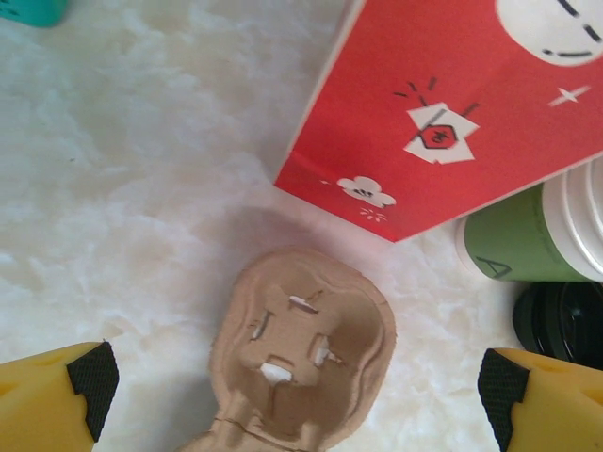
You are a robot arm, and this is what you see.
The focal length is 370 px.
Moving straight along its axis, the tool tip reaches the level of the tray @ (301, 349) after 12 centimeters.
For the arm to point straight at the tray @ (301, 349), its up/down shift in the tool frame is 12 centimeters down.
